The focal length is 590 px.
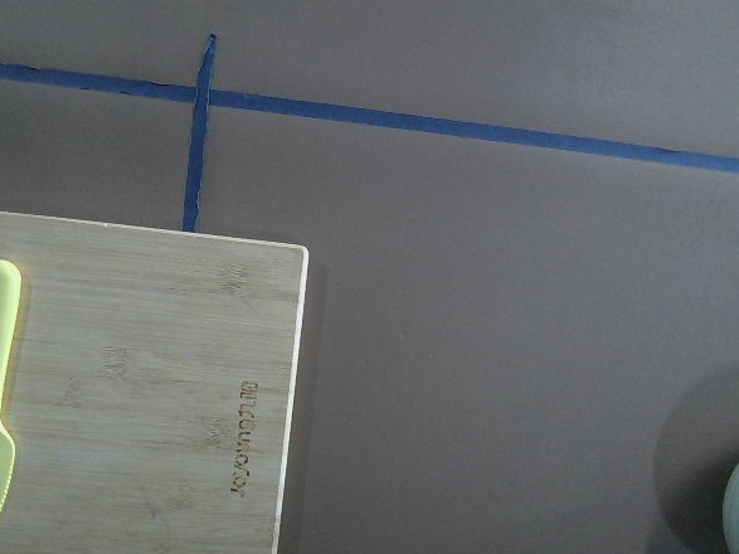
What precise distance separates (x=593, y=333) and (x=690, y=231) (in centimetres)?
9.5

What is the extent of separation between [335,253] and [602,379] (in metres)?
0.195

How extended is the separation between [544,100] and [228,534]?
341mm

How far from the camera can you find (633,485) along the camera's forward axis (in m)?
0.391

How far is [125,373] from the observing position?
0.348m

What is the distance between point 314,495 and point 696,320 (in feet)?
0.914

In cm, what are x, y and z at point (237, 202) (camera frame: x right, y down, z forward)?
(-8.3, -4.7, 36.7)

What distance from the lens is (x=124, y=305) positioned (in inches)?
13.70

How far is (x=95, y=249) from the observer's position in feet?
1.137

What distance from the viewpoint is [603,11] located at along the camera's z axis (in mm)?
389

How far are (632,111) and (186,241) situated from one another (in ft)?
0.980

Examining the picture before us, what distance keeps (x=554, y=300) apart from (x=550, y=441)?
0.093 m

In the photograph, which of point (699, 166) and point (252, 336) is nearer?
point (252, 336)

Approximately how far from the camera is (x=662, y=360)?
39.3 cm

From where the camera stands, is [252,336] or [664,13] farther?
[664,13]

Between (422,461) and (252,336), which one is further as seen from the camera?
(422,461)

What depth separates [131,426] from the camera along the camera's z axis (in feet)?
1.146

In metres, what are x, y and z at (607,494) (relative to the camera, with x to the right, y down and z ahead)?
(0.158, 0.145, 0.389)

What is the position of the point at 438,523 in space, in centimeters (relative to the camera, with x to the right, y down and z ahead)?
(4.5, 16.1, 37.9)

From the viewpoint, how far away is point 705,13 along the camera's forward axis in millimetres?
395

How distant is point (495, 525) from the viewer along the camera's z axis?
1.255ft
